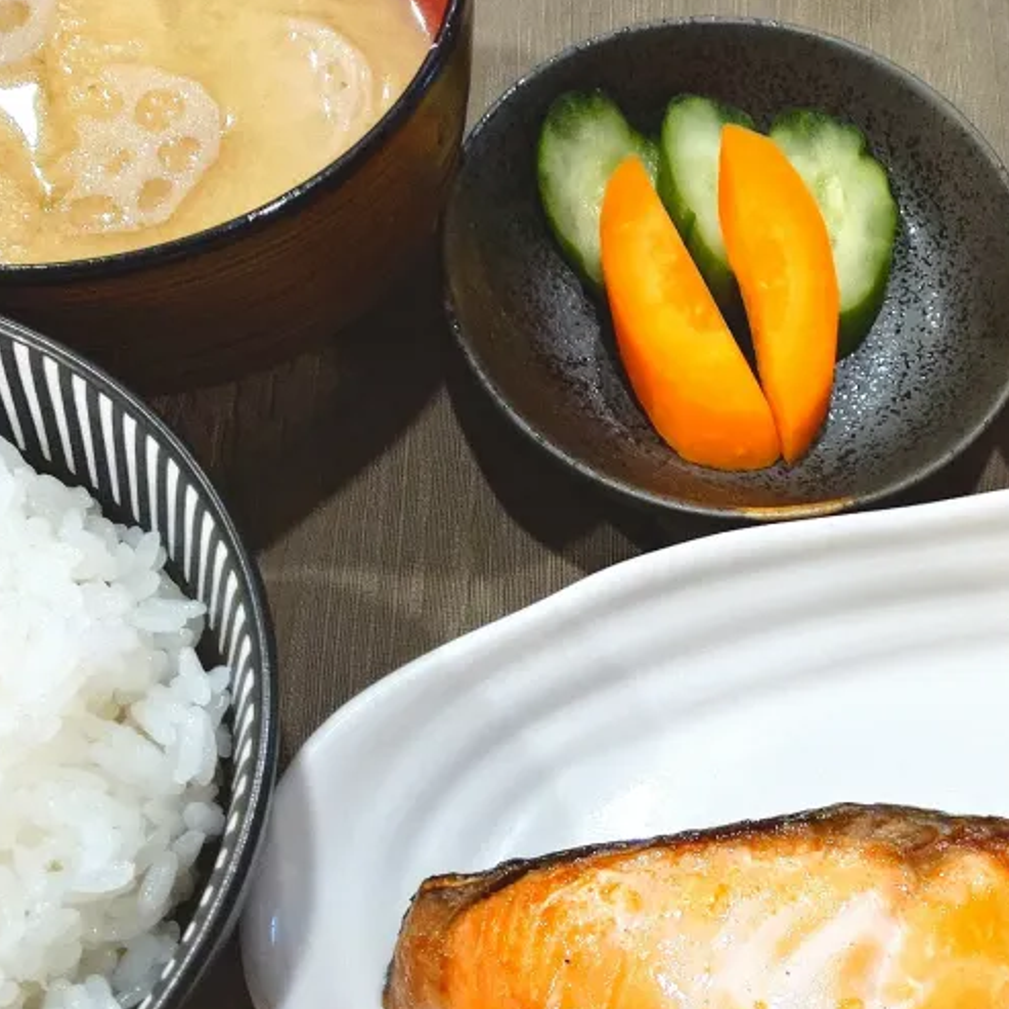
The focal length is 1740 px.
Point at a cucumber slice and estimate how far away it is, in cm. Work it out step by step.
Position in the image: (846, 209)
Endpoints: (819, 113), (870, 328)
Size in pixels = sqrt((870 - 819)^2 + (328 - 113)^2) = 221 px
Physical size ≈ 3.9 cm
Depth = focal length * physical size / size in pixels = 1740 * 3.9 / 221 = 30.7 cm
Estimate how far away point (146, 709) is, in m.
0.231
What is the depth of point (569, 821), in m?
0.273
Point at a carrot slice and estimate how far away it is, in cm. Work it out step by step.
Position in the image: (782, 279)
Endpoints: (746, 127), (811, 443)
Size in pixels = sqrt((811 - 746)^2 + (443 - 127)^2) = 323 px
Physical size ≈ 5.5 cm
Depth = focal length * physical size / size in pixels = 1740 * 5.5 / 323 = 29.6 cm
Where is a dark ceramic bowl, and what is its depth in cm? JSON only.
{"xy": [872, 389], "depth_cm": 30.8}
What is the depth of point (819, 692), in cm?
28.5
